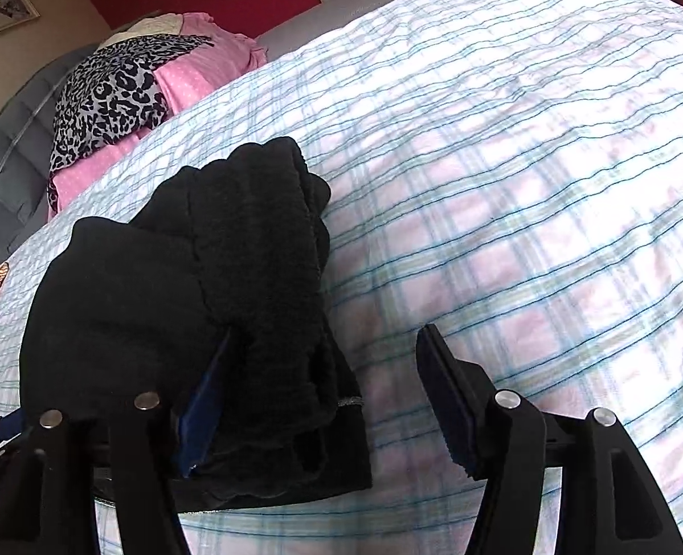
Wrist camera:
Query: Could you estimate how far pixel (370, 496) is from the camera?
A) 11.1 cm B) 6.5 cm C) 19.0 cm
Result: A
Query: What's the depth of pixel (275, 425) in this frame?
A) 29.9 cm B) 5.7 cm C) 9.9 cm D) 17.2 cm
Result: C
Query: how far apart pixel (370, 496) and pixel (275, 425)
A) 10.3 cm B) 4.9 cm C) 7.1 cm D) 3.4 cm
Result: B
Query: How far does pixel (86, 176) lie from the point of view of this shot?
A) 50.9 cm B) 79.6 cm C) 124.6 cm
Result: B
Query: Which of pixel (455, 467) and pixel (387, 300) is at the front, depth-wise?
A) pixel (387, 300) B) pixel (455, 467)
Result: B
